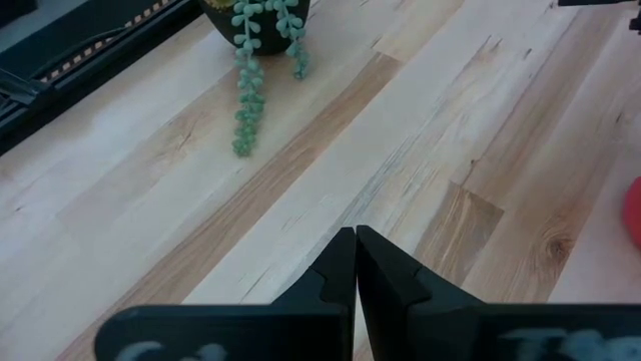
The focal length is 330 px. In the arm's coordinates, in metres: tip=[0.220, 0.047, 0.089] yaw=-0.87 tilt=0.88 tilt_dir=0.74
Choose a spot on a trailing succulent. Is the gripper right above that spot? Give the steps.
Trailing succulent: pixel (290, 23)
Spot straight below the gripper: (349, 302)
Offset right in the picture ≈ -0.039 m
Offset up in the picture ≈ 0.205 m
Picture right, in the arm's axes = (cos(yaw), sin(yaw)) = (cos(-0.87), sin(-0.87)) = (0.645, -0.764)
Picture up, in the arm's axes = (-sin(yaw), cos(yaw)) = (0.764, 0.645)
Move = offset right · picture right + offset up · picture up = -0.039 · (0.645, -0.764) + 0.205 · (0.764, 0.645) = (0.131, 0.162) m
Goal = tip + move = (0.220, 0.047) + (0.131, 0.162) = (0.351, 0.209) m
Length of the move = √(0.131² + 0.162²) = 0.208 m
Lined up (within 0.02 m)? 0.208 ≥ 0.02, so no
